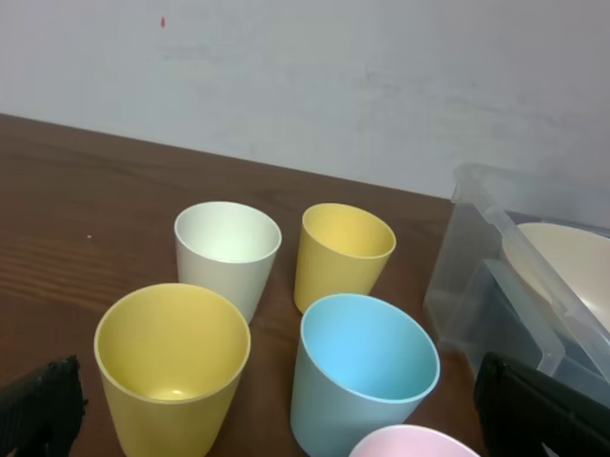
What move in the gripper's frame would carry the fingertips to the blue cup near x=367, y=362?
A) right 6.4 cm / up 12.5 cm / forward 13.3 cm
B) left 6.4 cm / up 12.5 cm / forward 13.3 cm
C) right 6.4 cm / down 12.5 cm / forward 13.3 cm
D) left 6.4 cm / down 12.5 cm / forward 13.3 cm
C
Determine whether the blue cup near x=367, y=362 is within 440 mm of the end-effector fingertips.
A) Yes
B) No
A
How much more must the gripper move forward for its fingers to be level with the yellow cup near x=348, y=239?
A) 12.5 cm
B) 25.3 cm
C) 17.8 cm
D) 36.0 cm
B
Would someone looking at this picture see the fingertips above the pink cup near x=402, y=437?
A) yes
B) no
A
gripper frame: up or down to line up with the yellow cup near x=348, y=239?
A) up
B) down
B
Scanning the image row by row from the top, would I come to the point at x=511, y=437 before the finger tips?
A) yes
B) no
B
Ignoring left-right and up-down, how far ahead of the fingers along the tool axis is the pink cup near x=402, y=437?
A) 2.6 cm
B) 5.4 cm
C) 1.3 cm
B
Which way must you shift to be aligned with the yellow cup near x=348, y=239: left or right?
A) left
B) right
B
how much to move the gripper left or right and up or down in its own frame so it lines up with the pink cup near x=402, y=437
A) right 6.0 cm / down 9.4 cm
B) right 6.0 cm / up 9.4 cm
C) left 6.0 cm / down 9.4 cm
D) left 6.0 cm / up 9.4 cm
A
